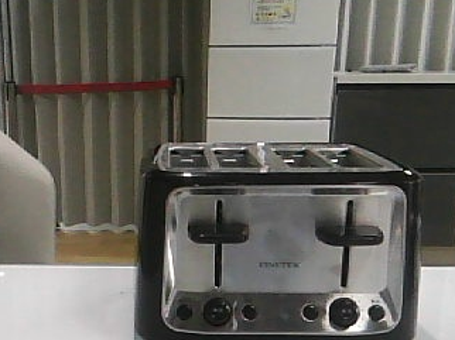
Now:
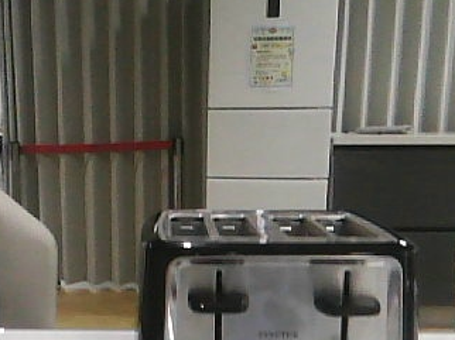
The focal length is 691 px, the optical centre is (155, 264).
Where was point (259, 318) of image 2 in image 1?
[259, 248]
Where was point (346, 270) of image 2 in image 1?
[349, 199]
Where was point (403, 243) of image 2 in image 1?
[408, 172]
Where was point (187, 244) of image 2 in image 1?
[187, 174]
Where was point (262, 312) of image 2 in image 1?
[262, 242]
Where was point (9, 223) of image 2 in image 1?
[6, 162]
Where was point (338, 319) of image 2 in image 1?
[339, 249]
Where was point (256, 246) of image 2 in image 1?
[257, 175]
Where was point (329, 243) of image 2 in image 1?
[332, 172]
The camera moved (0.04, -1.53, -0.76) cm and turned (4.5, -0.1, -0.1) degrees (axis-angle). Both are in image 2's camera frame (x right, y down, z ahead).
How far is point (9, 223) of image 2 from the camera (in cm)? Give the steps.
Match in image 1: (6, 162)
Lens distortion: small
With the camera's turn undone = (6, 162) rotated by (-4.5, 0.1, 0.1) degrees = (9, 217)
Shift in y = 217 - 223 = -6 px, too small to triangulate
Depth by eye ~ 164.0 cm
